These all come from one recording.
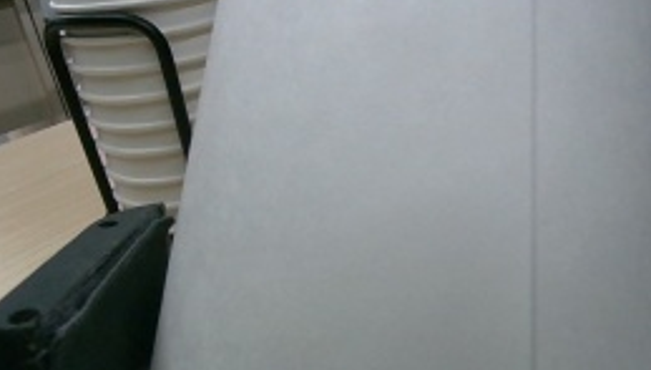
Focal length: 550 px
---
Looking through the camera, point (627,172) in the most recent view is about sixty-one millimetres away.
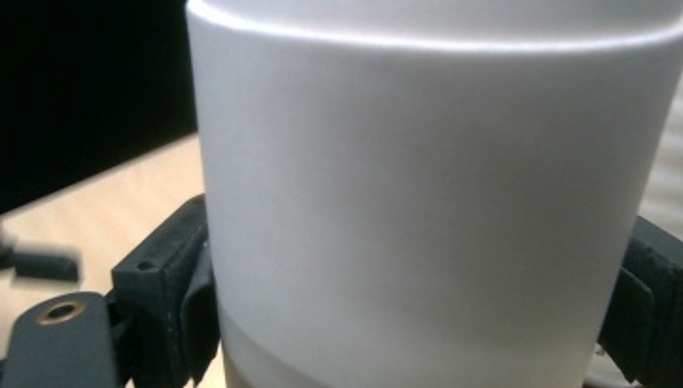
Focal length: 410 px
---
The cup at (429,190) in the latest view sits forty-four millimetres from the camera.
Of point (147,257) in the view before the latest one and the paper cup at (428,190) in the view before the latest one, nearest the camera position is the paper cup at (428,190) in the view before the latest one.
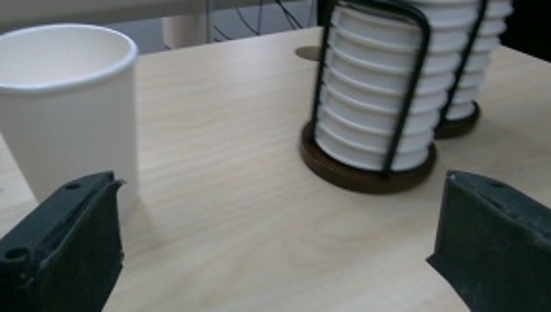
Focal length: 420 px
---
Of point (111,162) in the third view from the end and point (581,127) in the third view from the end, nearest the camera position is point (581,127) in the third view from the end.
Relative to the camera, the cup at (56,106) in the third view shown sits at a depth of one hundred eighty-eight millimetres.
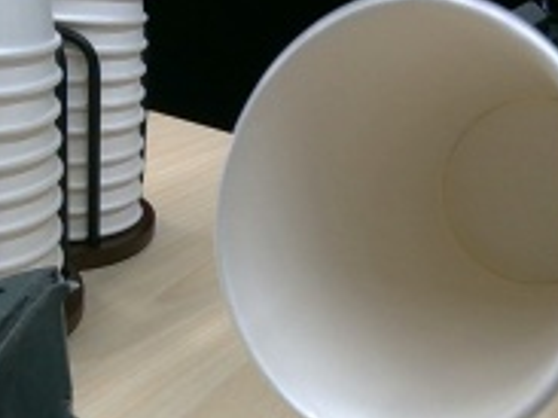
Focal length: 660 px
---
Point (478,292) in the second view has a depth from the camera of fifty millimetres.
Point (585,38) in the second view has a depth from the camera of thirty-nine millimetres.
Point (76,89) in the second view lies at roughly six hundred nineteen millimetres from the camera.
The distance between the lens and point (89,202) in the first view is three hundred seventy-nine millimetres.
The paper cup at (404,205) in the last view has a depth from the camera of one hundred ninety-seven millimetres.
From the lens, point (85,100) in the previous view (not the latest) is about one hundred ninety-five millimetres away.
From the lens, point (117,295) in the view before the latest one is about two hundred twenty millimetres away.
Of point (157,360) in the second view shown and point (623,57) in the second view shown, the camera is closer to point (623,57) in the second view shown.
